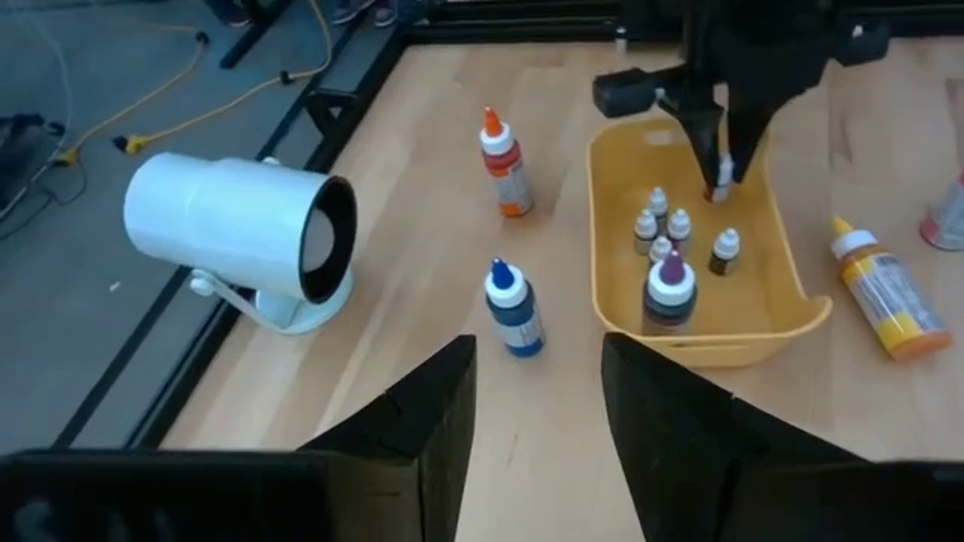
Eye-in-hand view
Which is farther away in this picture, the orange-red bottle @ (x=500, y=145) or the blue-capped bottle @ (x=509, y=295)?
The orange-red bottle
